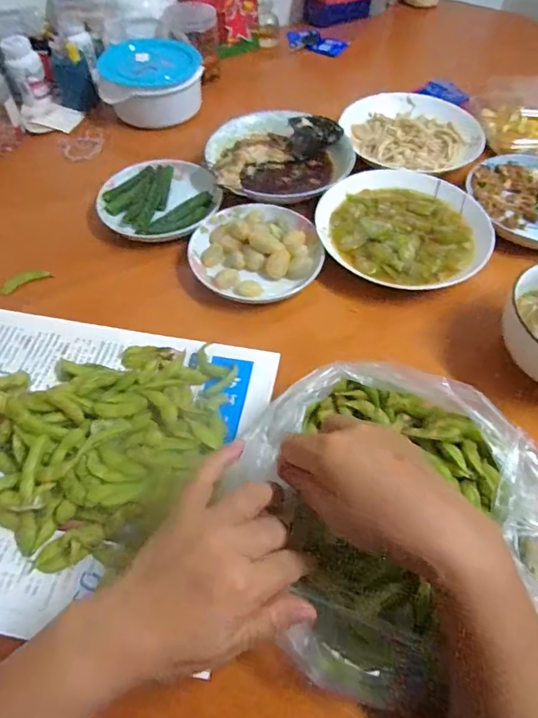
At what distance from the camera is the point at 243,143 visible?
25.38 inches

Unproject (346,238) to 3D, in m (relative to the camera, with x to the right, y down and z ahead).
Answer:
(0.094, -0.147, 0.554)

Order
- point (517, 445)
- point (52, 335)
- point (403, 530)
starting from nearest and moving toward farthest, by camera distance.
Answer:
1. point (403, 530)
2. point (517, 445)
3. point (52, 335)

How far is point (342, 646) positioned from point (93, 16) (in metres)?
0.957

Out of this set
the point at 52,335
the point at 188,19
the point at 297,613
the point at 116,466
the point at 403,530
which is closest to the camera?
the point at 403,530

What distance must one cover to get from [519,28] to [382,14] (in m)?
0.298

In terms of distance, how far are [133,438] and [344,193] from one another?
1.321 feet

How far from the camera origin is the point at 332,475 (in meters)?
0.296

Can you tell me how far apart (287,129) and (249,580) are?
1.893 feet

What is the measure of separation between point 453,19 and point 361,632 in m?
1.199

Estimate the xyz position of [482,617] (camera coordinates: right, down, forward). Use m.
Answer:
(0.111, 0.133, 0.248)

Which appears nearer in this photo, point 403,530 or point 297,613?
point 403,530

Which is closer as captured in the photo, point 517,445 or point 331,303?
point 517,445

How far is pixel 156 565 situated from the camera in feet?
0.975

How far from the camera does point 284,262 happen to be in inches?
20.62

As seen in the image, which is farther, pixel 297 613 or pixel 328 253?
pixel 328 253

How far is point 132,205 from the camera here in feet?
1.944

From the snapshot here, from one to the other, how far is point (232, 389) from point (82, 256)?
31.6 cm

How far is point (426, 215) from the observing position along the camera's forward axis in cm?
57.8

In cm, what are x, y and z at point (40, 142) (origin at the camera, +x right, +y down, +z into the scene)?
(-35.2, -33.5, 70.7)

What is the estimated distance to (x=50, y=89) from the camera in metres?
0.753

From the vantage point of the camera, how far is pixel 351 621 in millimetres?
325

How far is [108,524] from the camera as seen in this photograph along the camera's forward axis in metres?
0.391
